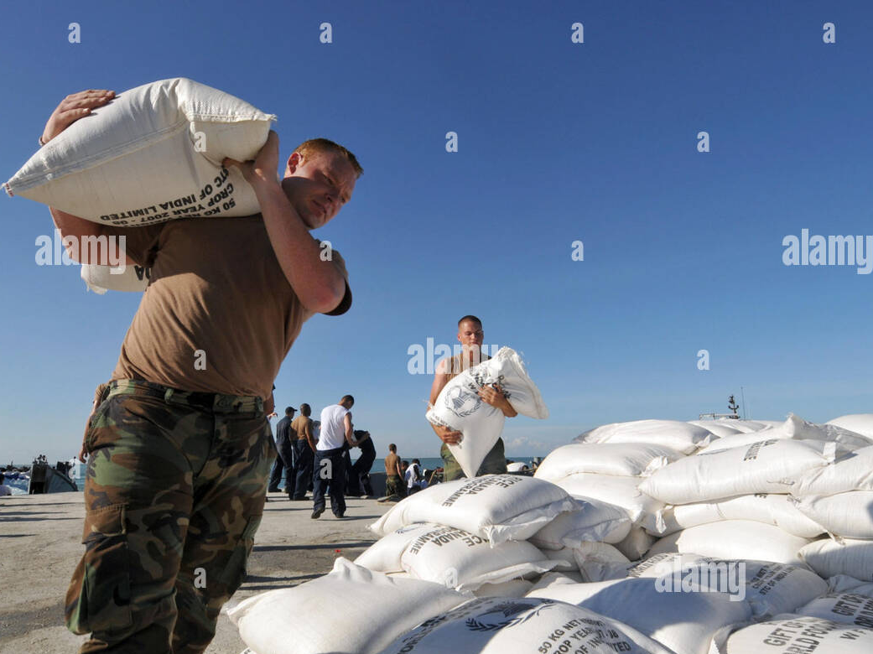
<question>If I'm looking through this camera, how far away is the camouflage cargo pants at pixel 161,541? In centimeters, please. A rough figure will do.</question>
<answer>Around 151 centimeters</answer>
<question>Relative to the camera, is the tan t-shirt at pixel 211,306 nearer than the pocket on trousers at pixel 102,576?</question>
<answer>No</answer>
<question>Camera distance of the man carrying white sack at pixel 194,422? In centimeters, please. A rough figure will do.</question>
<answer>Around 160 centimeters</answer>
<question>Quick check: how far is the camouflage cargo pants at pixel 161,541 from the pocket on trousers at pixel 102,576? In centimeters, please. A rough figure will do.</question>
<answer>Around 14 centimeters</answer>
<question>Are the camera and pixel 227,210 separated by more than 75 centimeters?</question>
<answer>Yes</answer>
